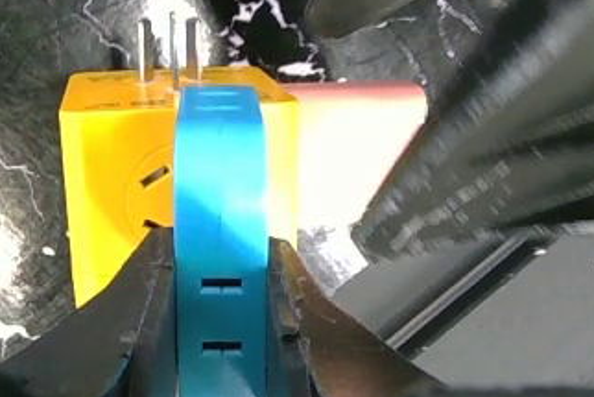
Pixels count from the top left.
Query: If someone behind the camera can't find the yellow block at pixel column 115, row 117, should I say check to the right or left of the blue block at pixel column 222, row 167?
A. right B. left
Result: B
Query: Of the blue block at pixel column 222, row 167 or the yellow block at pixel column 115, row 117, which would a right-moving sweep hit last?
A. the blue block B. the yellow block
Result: A
